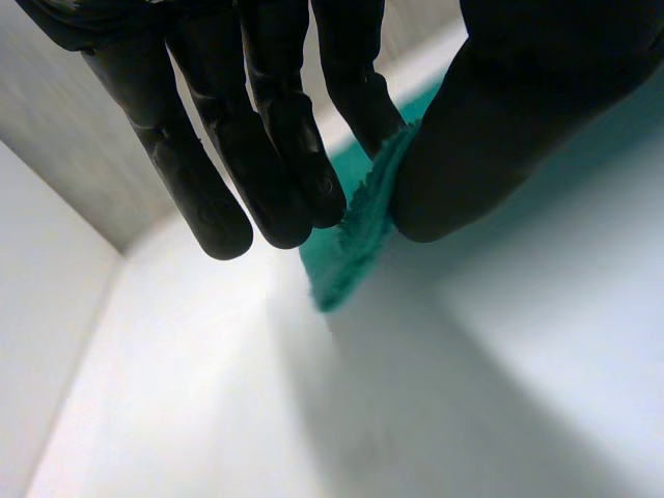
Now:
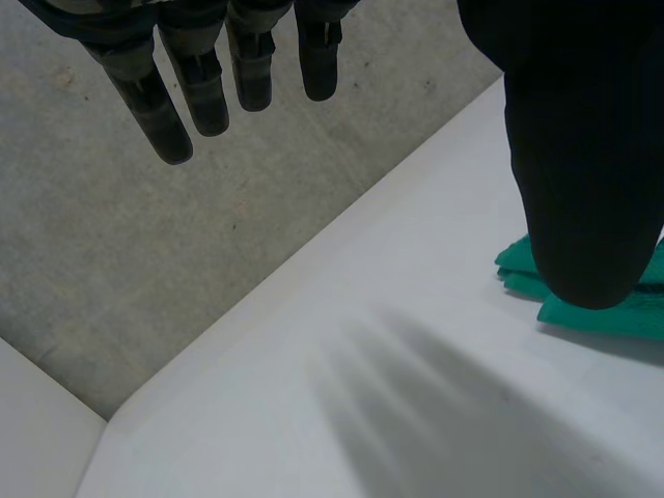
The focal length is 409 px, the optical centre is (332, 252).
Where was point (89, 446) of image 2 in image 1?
[109, 272]
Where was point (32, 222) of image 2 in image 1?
[47, 35]
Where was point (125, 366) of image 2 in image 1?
[140, 206]
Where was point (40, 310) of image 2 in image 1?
[58, 136]
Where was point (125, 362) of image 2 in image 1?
[140, 202]
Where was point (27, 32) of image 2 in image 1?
out of view
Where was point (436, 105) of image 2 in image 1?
out of view
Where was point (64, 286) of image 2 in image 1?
[82, 114]
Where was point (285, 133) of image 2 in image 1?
out of view
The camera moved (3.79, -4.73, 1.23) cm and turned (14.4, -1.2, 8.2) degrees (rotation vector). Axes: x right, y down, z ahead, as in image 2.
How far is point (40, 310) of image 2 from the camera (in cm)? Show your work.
Same point in image 1: (58, 136)
Lens distortion: small
Without the rotation = (58, 136) rotated by (-14.4, 1.2, -8.2) degrees = (71, 280)
Shift in x = 71 - 40 = 31 px
Pixels from centre = 71 - 332 = -261 px
Depth = (focal length · move right - pixels from centre · move ahead) / shift = (409 · 3.79 - (-261) · 1.23) / 31 = (1550.11 - (-321.03)) / 31 = 1871.14 / 31 = 60.4 cm
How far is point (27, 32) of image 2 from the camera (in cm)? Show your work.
Same point in image 1: out of view, so can't triangulate
Depth ≈ 54.7 cm
